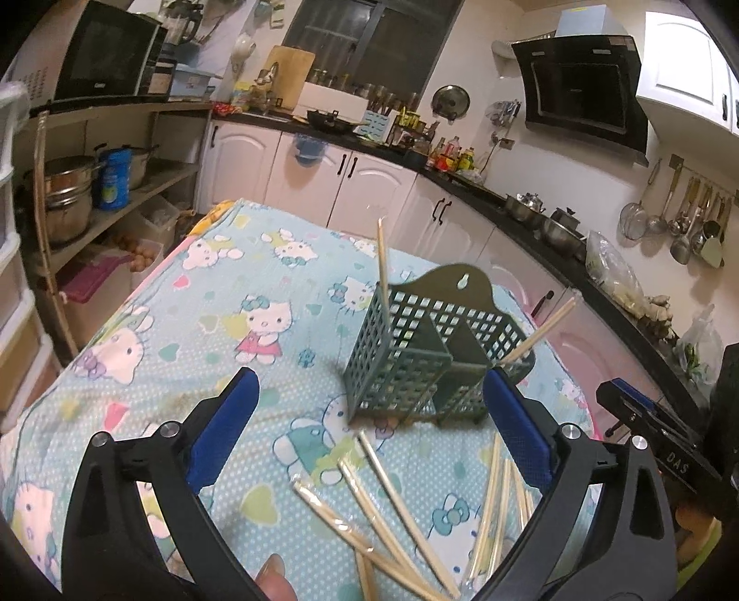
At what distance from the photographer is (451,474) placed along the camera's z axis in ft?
0.79

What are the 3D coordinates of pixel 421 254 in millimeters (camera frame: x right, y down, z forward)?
(265, -207, 1414)

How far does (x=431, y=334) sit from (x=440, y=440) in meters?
0.12

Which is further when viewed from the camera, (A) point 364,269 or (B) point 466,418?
(A) point 364,269

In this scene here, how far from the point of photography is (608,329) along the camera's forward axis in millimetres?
471

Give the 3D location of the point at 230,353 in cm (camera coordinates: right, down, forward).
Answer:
(-14.8, 6.3, 27.4)

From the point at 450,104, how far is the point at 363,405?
224.9cm

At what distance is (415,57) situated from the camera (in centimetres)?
159.8

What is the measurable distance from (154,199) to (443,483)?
4.779 ft

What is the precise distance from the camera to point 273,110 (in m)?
1.57

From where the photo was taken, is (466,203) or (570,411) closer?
(570,411)

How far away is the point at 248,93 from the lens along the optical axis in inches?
55.59

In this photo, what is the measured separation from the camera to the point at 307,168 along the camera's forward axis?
144.6 cm

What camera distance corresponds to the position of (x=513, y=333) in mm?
306

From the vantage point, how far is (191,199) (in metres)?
1.34

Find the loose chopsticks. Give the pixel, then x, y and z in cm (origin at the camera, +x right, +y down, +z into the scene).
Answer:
(397, 499), at (2.5, 17.9, 20.2)

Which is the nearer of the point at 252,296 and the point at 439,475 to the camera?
the point at 439,475

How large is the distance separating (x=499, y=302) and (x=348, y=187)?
1.18 metres
